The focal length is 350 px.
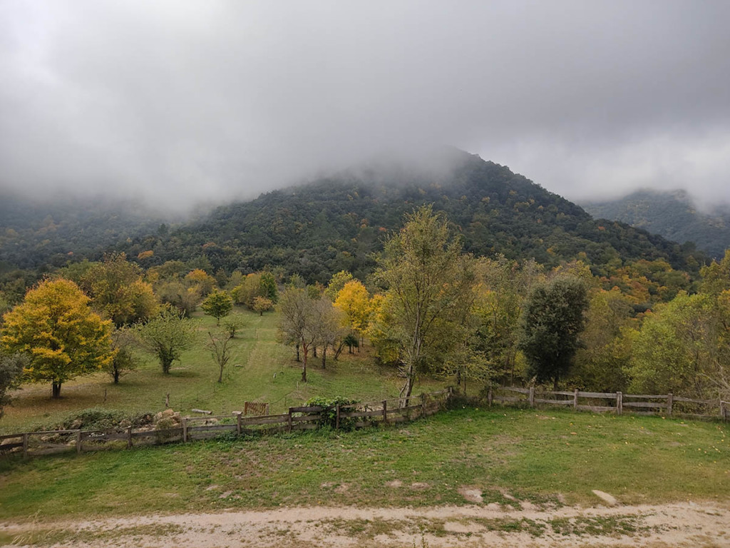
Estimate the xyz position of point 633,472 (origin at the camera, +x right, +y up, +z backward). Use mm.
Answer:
(9085, -6720, -11758)

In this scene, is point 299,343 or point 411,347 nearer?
point 411,347

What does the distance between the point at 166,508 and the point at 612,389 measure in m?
31.7

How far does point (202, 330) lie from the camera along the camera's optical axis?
4981 cm

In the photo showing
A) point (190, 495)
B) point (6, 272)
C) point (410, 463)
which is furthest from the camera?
point (6, 272)

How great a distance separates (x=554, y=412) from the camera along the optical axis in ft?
62.9

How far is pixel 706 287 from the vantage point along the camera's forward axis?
1146 inches

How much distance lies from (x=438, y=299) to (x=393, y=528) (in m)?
12.4

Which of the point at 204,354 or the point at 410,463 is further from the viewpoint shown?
the point at 204,354

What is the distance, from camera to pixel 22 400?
2311cm

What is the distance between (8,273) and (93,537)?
320 ft

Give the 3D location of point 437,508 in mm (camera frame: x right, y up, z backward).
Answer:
(2011, -6510, -9656)

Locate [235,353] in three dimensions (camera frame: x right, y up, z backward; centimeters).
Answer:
(-1540, -946, -4134)

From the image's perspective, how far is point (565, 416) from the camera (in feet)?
60.8

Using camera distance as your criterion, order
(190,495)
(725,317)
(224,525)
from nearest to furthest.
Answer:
(224,525) → (190,495) → (725,317)

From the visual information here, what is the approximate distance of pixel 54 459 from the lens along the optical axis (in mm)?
13367

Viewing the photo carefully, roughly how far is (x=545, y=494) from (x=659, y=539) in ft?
8.76

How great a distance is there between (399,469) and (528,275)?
23.6 meters

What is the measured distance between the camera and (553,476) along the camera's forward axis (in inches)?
455

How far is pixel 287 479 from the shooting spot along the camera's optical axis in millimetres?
11484

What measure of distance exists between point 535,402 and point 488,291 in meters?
10.2

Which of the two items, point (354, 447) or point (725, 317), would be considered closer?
point (354, 447)

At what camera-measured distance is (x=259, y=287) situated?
3083 inches
